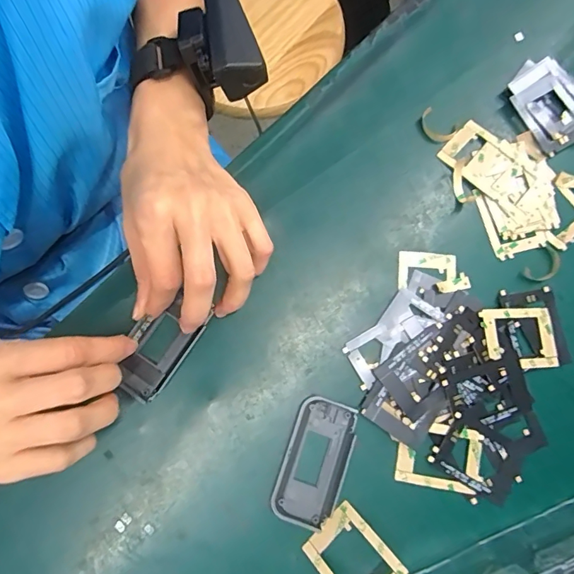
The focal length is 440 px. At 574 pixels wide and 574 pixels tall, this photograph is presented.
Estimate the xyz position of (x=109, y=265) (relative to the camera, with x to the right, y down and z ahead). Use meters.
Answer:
(-0.167, -0.020, 0.405)

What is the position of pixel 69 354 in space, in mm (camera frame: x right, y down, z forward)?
(-118, 37, 232)

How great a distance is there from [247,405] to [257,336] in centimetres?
4.5

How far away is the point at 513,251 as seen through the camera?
0.320 m

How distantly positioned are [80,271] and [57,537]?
211 mm

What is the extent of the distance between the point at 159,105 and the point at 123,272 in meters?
0.112

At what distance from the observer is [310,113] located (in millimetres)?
325

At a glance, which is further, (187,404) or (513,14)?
(513,14)

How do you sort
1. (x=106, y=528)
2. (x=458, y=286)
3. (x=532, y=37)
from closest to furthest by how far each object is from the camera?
1. (x=106, y=528)
2. (x=458, y=286)
3. (x=532, y=37)

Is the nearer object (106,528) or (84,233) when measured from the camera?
(106,528)

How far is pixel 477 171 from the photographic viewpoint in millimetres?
326

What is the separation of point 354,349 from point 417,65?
0.221 meters

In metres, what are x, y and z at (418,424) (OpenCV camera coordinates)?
(0.084, 0.088, 0.288)

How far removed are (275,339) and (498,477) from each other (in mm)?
167

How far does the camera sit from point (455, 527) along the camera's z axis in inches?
11.22

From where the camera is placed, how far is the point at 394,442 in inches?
11.35

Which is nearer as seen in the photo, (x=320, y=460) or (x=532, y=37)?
(x=320, y=460)

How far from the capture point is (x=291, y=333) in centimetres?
29.8

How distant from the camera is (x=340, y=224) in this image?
0.307 metres

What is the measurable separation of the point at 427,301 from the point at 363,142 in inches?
4.88

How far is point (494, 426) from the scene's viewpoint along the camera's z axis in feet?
0.965

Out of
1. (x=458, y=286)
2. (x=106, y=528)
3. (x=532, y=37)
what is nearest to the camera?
(x=106, y=528)

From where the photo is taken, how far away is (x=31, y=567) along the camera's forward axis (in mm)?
262
